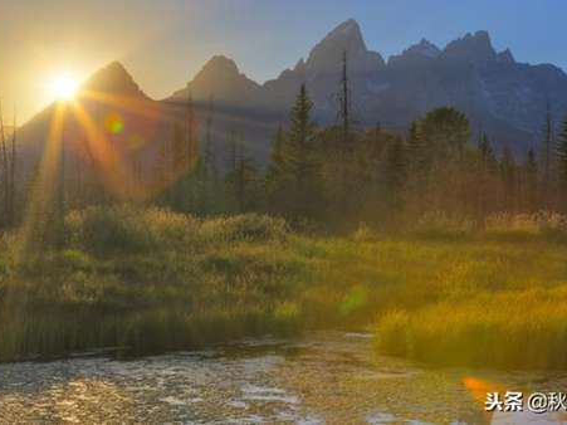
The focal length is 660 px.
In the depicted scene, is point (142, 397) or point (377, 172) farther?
point (377, 172)

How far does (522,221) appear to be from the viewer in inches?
1152

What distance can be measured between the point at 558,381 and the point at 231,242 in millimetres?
14252

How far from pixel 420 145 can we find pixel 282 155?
1301cm

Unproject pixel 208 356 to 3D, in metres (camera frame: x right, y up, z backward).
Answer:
(-1.14, -2.17, -9.86)

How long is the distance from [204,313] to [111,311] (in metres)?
1.96

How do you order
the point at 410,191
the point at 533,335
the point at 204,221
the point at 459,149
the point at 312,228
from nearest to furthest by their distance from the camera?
the point at 533,335 → the point at 204,221 → the point at 312,228 → the point at 410,191 → the point at 459,149

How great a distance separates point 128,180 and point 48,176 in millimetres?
27686

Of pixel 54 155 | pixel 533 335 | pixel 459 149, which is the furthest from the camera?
pixel 54 155

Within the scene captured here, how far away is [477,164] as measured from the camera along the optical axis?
183 ft

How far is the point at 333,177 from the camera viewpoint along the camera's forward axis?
48.6 meters

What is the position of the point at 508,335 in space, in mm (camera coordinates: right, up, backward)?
(3172, -1729, -9377)

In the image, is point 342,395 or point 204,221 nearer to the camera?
point 342,395

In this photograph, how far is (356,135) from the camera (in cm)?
6266

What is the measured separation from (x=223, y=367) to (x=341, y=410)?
8.78 feet

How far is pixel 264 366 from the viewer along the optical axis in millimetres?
8989

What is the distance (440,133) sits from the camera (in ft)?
195

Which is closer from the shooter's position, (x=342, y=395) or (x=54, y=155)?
(x=342, y=395)

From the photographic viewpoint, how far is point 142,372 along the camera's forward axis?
8472mm

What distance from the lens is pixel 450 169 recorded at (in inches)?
1872

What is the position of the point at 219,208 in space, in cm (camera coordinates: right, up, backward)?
(-504, 35, -5142)

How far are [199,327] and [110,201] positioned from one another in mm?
35834

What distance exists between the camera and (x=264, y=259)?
18.6 meters
